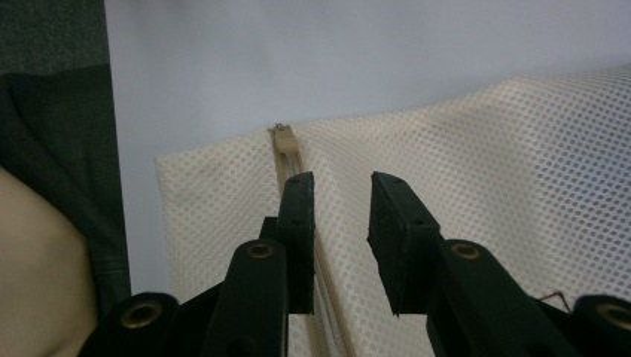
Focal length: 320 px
- Camera-to-surface at [42, 255] range in meters? Answer in JSON.
- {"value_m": 0.21}
- How far is the surface at [619, 197] from me, looking through this camera in meters? Answer in JSON.
- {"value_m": 0.17}
- Depth reading at the surface at [473, 200] in meters? Answer in JSON.
- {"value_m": 0.18}
- I need to know which is nearer the camera, the surface at [218, 61] or the surface at [116, 186]. Answer in JSON.
- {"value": "surface at [218, 61]"}
- Give me the depth of the surface at [259, 136]. Report lengths in meters. Answer in JSON.
- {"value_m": 0.18}
